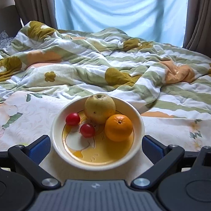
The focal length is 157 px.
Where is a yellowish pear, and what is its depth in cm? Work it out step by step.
Pixel: (99, 108)
Edge pixels: (87, 118), (110, 97)
Apparent size = √((110 - 87)² + (118 - 97)²) = 31 px
True size ≈ 6.9 cm
Depth = focal length × true size / apparent size = 157 × 6.9 / 31 = 34.9 cm
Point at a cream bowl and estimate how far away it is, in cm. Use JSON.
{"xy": [138, 127], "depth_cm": 31.7}
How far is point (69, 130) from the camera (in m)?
0.350
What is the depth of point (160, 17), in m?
1.173
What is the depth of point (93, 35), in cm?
117.8
